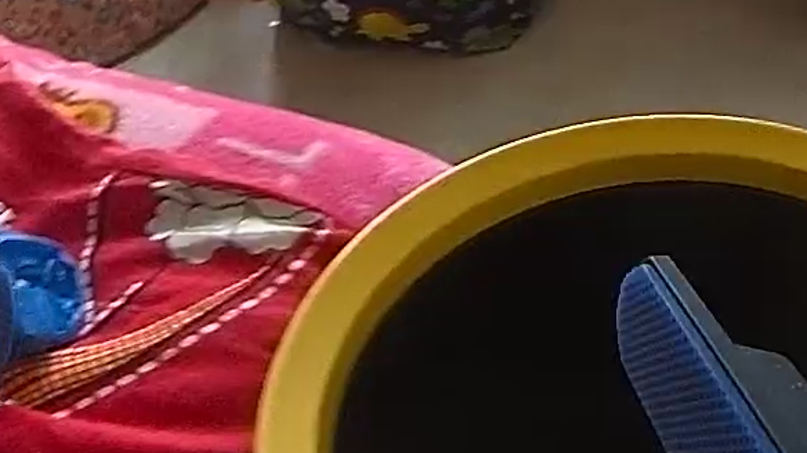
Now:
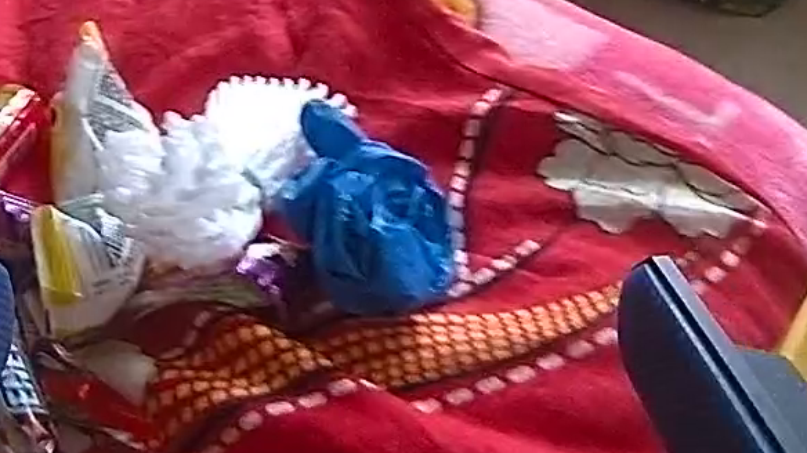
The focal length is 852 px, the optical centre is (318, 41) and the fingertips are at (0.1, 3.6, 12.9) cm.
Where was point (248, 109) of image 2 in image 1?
out of view
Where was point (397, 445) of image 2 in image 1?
[30, 441]
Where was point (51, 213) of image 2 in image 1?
out of view
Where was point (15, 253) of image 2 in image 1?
out of view
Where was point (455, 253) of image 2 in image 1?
[84, 303]
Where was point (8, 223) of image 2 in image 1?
out of view
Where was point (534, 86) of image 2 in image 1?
[136, 165]
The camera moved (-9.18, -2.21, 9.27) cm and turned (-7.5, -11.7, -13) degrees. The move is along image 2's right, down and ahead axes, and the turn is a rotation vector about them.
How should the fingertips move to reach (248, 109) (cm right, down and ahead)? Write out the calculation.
In image 1: out of view, so can't triangulate
Depth ≈ 31.0 cm
Right of the camera = (x - centre x) × depth / focal length = (248 - 318) × 31.0 / 852 = -2.5 cm
Down from the camera = (y - centre y) × depth / focal length = (109 - 41) × 31.0 / 852 = 2.5 cm
Offset = (right, down, depth) - fingertips = (-2.5, 2.5, 31.0) - (0.1, 3.6, 12.9) = (-2.6, -1.1, 18.1) cm
Between the fingers? no
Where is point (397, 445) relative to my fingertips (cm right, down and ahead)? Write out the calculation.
In image 1: (30, 441)
Lens distortion: too large to triangulate
Depth ≈ 20.8 cm
Right of the camera ≈ 2.1 cm
Down from the camera ≈ 10.8 cm
Offset = (right, down, depth) - fingertips = (2.1, 10.8, 20.8) - (0.1, 3.6, 12.9) = (2.0, 7.2, 7.9) cm
Between the fingers? no
